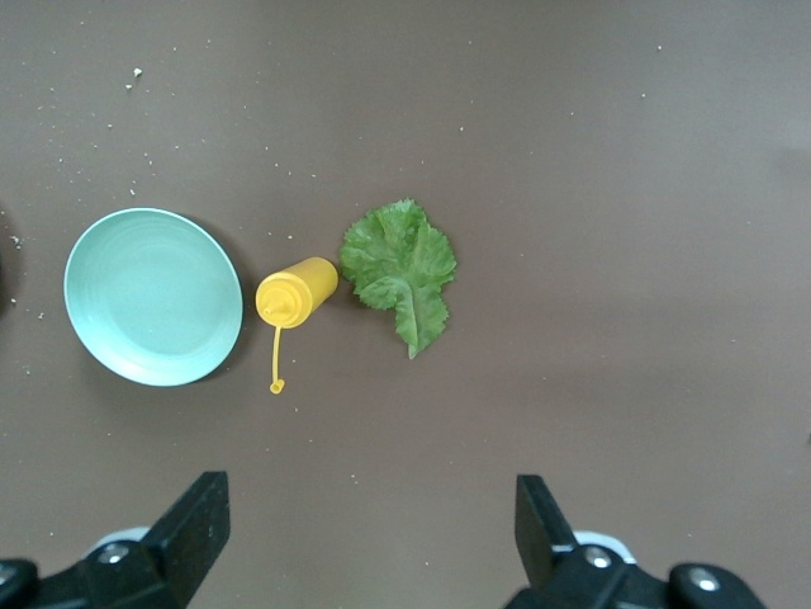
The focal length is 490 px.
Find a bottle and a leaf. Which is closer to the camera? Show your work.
Bottle: at (295, 296), depth: about 39.8 cm
Leaf: at (403, 267), depth: about 53.2 cm
Comparison: 39.8 < 53.2
Answer: bottle
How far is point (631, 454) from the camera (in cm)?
57.8
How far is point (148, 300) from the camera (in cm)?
55.4
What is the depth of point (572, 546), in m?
0.112
